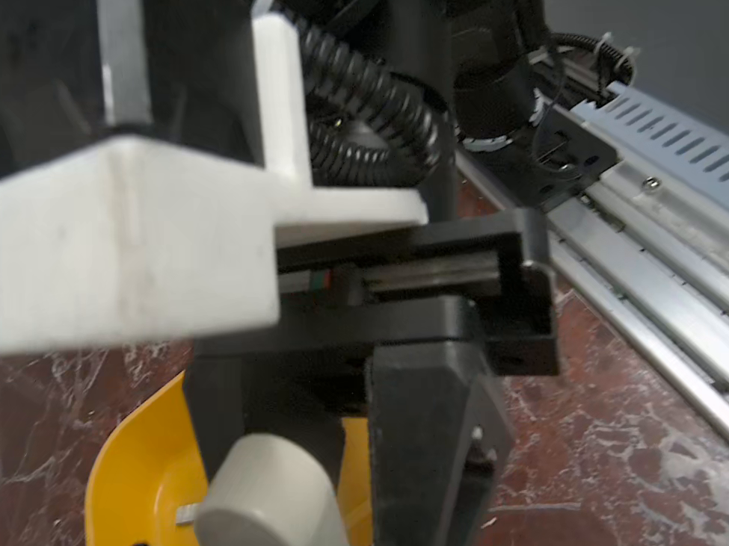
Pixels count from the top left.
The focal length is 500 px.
Q: Camera distance of the spot at [682, 320]? A rough figure will do. Say it as you would aloud.
A: thirty-three centimetres
Q: Quick one: depth of the spot at [493, 154]? A rough figure will do. Say it as you would aloud.
A: forty-five centimetres
Q: From the camera, how far is the spot at [508, 160]? A rough figure will do. Say it as you would aloud.
A: forty-four centimetres
Q: depth of the spot at [211, 514]
A rough figure will do. Say it as you would aloud.
A: seven centimetres
Q: Looking at this photo, what's the depth of the spot at [567, 213]? A rough figure will do. Say it as you would aloud.
A: forty centimetres
